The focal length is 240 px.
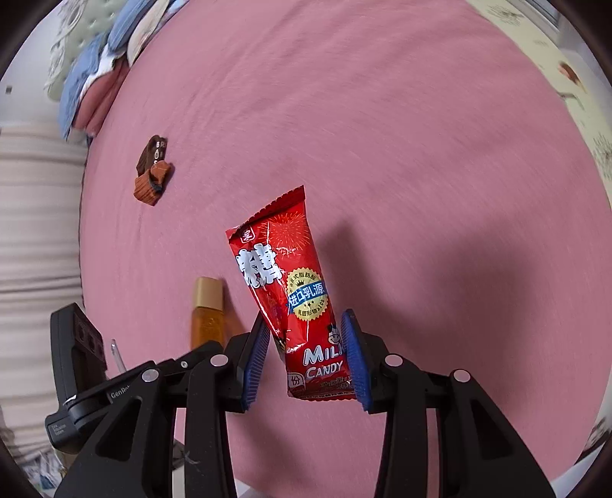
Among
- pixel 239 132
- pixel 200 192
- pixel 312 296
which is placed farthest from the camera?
pixel 200 192

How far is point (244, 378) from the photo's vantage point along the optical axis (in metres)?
0.072

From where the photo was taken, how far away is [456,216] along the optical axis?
0.145 metres

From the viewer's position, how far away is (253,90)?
0.758ft

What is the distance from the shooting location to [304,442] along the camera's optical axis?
21.2 centimetres

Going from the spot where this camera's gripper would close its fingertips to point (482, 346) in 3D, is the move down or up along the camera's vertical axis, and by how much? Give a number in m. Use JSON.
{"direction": "down", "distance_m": 0.033}

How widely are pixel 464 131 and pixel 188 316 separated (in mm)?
386

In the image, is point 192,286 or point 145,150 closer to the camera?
point 192,286

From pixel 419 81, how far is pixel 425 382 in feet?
0.731

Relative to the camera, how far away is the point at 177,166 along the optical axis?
312 mm

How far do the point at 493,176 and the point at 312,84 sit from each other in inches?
7.51

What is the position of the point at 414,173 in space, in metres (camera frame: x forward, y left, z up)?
(0.158, -0.084, 0.064)

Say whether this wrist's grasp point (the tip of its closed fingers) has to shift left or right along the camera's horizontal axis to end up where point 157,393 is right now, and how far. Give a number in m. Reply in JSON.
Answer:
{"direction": "left", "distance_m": 0.049}

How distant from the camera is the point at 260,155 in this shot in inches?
8.94

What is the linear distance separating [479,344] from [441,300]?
0.166ft

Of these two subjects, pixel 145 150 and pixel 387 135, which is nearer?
pixel 387 135

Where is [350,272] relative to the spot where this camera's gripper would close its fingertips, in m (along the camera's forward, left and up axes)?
(0.057, -0.036, 0.024)

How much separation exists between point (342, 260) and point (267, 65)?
0.258m

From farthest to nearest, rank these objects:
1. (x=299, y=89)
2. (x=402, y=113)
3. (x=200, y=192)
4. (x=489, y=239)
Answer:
1. (x=200, y=192)
2. (x=299, y=89)
3. (x=402, y=113)
4. (x=489, y=239)

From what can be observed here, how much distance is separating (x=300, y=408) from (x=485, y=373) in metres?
0.185

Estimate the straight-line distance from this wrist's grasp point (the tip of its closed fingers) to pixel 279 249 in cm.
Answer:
4.4

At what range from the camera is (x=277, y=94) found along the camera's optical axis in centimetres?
21.4

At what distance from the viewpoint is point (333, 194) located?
191mm

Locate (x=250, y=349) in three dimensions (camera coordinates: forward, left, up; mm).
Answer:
(87, 22, -37)

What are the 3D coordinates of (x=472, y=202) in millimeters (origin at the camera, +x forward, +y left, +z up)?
(137, -124, 41)

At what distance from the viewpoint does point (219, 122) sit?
260 millimetres

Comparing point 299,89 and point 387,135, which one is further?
point 299,89
